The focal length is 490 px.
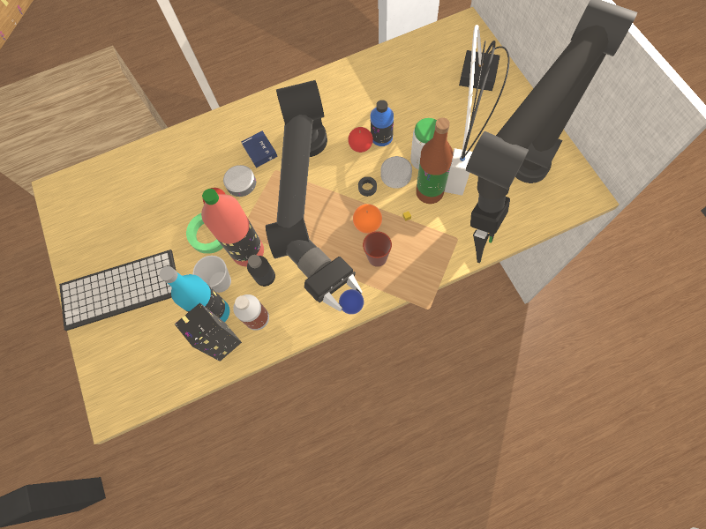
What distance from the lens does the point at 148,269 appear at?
4.229ft

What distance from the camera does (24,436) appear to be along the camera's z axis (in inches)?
81.91

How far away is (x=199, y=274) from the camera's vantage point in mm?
1231

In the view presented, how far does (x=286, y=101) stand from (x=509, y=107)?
0.701 metres

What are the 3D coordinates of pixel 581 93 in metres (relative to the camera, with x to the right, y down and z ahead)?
(0.484, -0.362, 1.042)

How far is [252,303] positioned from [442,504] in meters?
1.283

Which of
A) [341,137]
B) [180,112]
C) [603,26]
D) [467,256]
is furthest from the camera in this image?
[180,112]

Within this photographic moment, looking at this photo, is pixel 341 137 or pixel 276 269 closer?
pixel 276 269

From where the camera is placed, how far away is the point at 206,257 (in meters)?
1.219

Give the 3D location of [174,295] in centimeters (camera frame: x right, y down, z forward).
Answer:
(-38.1, 6.7, 104.8)

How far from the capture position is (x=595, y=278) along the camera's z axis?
2186mm

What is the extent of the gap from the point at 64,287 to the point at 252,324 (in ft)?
1.739

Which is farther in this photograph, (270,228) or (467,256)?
(467,256)

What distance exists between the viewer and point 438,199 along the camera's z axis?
131.4 centimetres

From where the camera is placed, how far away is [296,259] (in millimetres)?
1132

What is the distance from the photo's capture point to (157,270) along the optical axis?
50.53 inches

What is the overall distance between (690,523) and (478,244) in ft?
5.390

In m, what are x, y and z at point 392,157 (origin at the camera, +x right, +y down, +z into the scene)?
(0.107, -0.293, 1.343)

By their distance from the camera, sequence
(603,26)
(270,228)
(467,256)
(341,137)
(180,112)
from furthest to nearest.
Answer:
(180,112)
(341,137)
(467,256)
(270,228)
(603,26)

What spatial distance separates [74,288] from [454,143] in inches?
43.16

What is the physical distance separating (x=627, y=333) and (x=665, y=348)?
0.157 m

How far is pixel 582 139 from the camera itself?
132.9 centimetres

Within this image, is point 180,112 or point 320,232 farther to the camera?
point 180,112
